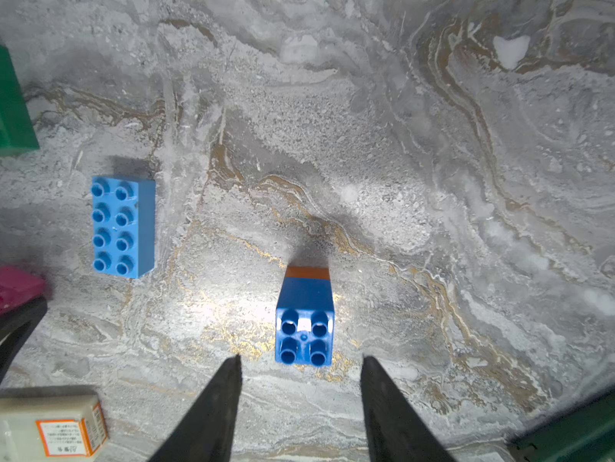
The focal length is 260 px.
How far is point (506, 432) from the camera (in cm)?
21.3
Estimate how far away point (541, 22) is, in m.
0.157
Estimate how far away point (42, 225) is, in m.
0.197
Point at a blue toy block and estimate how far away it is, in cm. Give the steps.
Pixel: (122, 196)
Edge pixels: (121, 276), (123, 177)
Span in the image = √((123 − 121)² + (276 − 177)²) = 99 px
True span ≈ 6.3 cm
Depth = focal length × true span / span in the image = 260 × 6.3 / 99 = 16.5 cm
